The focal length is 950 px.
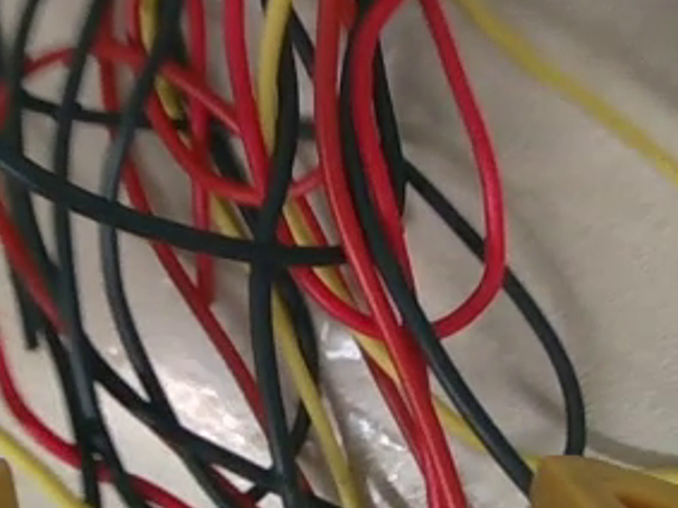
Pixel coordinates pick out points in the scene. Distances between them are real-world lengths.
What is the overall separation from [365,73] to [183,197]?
60mm

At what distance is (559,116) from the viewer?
161mm

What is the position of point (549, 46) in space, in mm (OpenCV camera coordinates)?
(35, -35, 158)

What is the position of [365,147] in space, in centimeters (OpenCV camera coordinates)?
(0.4, -1.6, 13.7)

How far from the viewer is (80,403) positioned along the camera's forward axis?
0.15 meters

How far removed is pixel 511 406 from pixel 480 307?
0.03 meters

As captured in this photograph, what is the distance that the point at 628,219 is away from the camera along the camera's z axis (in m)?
0.16

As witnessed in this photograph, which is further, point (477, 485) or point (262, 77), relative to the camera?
point (477, 485)

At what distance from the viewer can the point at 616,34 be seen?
0.15m

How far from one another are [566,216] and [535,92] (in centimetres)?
2.2

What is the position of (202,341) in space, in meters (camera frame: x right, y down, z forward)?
(-0.027, 0.017, 0.188)

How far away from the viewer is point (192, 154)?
0.17m

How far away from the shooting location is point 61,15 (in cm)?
18.1

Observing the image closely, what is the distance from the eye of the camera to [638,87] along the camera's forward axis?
0.513 feet

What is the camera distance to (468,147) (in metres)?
0.17

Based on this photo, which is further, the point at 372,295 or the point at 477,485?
the point at 477,485

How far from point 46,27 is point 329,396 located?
92 millimetres

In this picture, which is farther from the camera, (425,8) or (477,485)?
(477,485)

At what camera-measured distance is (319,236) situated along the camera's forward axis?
0.17 m

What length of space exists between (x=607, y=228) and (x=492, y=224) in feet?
0.07
